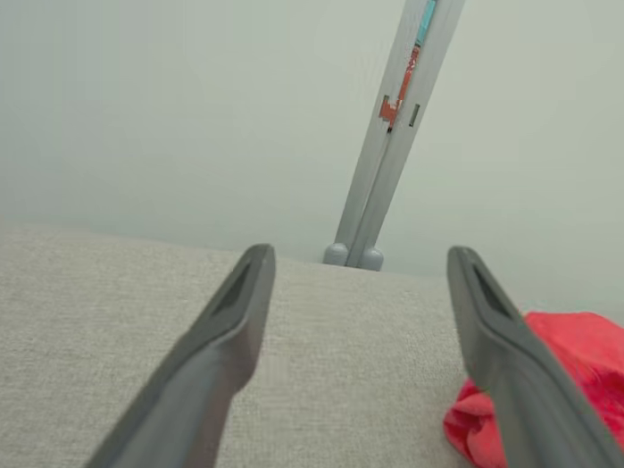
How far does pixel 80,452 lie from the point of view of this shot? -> 217mm
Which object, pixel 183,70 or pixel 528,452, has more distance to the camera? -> pixel 183,70
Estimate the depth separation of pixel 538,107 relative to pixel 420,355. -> 341mm
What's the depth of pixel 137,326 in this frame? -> 300mm
